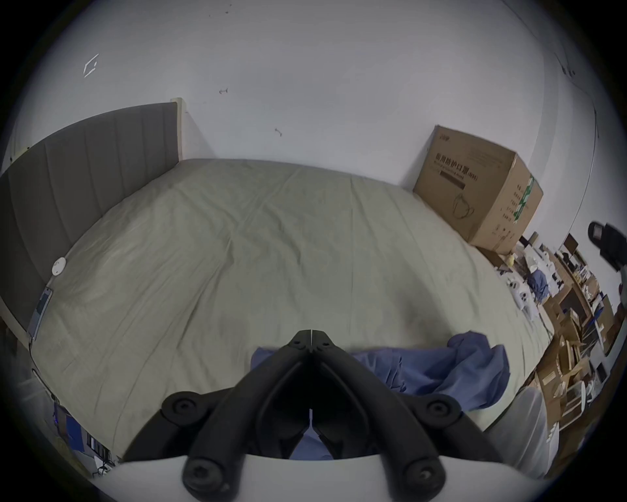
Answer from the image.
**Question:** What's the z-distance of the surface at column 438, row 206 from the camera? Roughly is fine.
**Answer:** roughly 890 mm

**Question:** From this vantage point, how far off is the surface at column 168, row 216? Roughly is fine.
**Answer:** roughly 400 mm

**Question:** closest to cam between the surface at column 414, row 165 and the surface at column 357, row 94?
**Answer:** the surface at column 357, row 94

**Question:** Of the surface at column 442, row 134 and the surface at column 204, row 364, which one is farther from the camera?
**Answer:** the surface at column 442, row 134

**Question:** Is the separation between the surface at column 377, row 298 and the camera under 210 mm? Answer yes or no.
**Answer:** no

